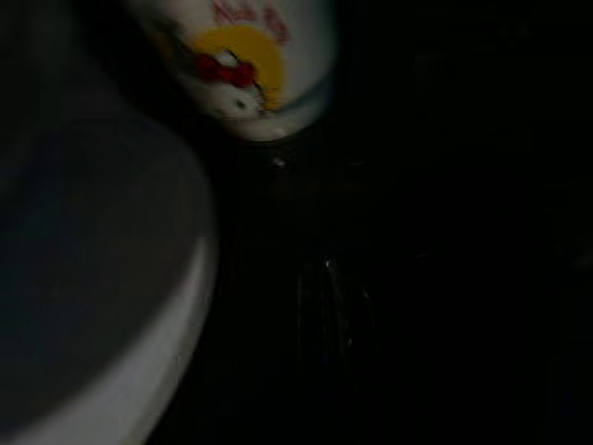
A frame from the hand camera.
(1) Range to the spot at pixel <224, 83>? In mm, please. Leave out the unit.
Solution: 159
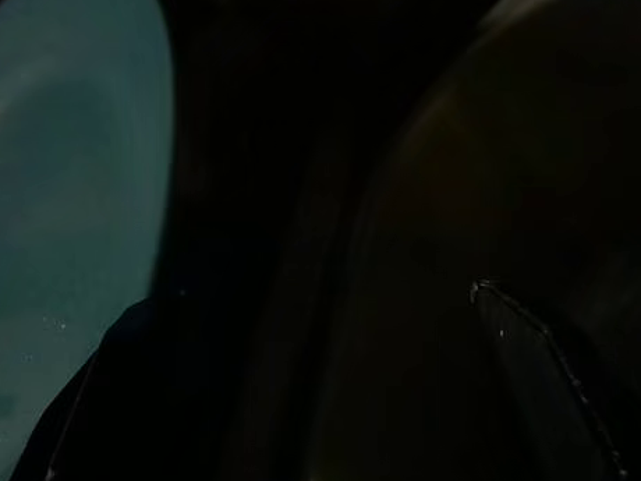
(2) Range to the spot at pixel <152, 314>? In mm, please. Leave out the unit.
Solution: 93
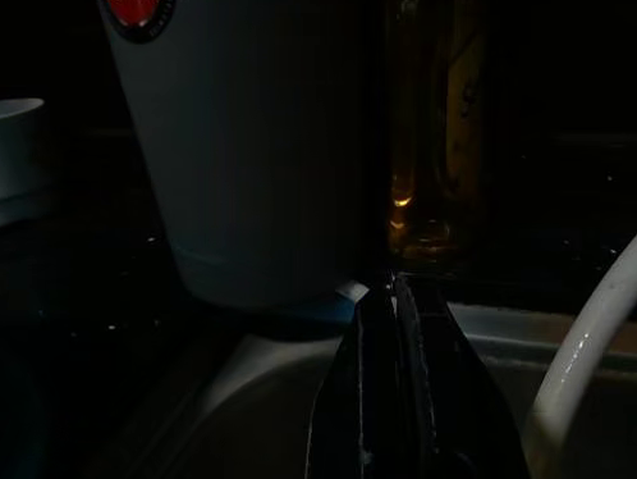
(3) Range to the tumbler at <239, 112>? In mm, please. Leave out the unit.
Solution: 223
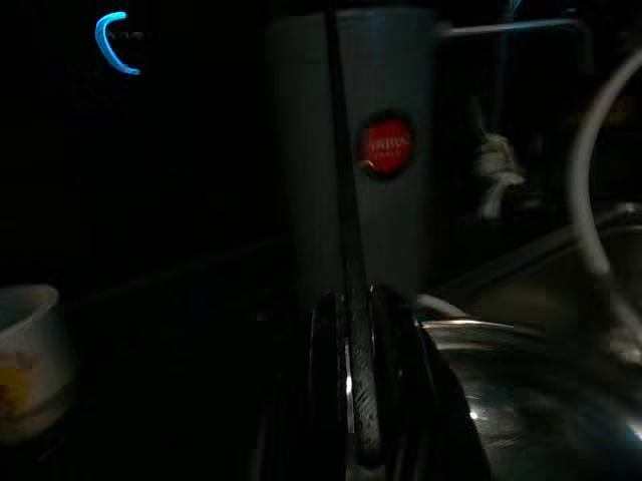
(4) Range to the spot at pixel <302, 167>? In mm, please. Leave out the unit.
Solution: 295
